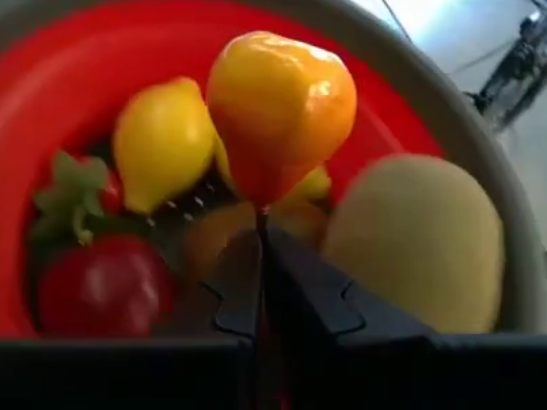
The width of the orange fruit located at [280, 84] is 1.2 in.
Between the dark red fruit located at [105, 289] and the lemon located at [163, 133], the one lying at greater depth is the lemon.
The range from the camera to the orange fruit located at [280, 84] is 3.5 in.
